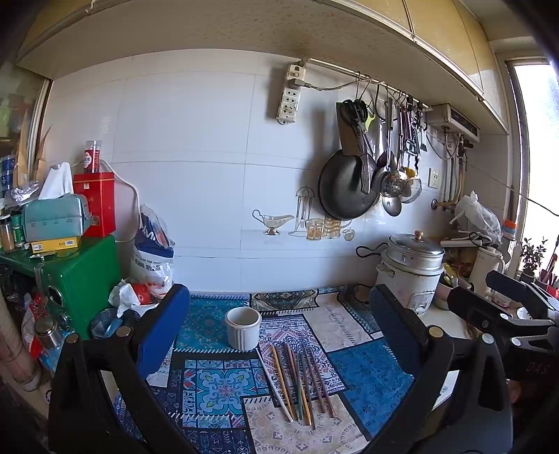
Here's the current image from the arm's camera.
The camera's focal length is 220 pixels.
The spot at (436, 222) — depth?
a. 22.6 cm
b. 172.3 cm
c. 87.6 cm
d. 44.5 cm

c.

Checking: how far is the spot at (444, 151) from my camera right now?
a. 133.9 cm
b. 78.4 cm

b.

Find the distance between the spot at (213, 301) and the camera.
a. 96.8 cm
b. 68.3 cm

b.

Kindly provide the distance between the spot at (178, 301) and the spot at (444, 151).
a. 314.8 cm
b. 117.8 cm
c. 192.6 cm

b.

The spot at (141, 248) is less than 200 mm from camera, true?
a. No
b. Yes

a.

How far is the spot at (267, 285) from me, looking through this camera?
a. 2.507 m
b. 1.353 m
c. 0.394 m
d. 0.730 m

d.

